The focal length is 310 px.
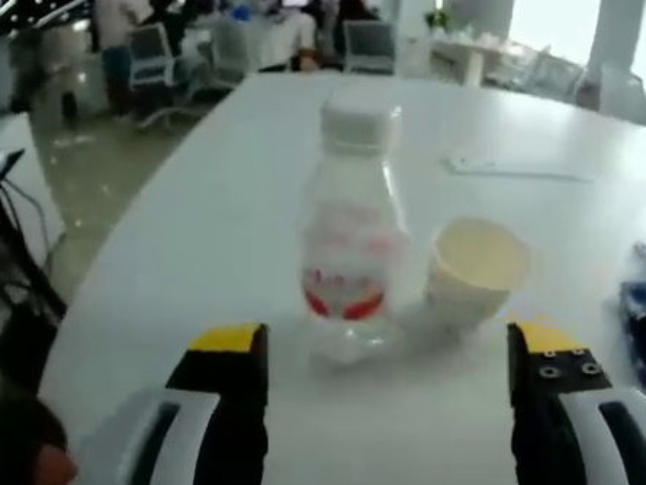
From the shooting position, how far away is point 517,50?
2.33 metres

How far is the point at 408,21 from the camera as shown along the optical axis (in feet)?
13.51

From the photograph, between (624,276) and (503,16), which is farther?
(503,16)

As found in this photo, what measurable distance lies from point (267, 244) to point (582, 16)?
12.310 ft

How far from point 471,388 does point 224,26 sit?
9.345 feet

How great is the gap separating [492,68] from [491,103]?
103.79 inches

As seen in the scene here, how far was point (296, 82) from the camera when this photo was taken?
797 mm

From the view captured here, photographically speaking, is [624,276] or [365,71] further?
[365,71]

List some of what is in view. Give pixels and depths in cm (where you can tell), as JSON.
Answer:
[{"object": "cream paper cup", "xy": [476, 269], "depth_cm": 19.4}, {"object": "white worktop", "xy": [346, 468]}]

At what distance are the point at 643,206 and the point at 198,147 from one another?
83.2 cm

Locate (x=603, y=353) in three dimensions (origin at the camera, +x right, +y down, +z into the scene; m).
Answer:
(0.242, 0.117, 0.180)

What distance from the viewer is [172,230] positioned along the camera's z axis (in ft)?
1.07

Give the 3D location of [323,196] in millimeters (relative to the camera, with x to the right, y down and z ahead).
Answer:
(0, -20, 135)

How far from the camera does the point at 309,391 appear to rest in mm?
200

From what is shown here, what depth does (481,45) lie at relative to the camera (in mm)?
2466

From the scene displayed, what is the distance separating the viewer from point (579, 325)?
207mm

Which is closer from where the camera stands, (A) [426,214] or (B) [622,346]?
(B) [622,346]

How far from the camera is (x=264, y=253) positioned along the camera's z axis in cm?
30.1
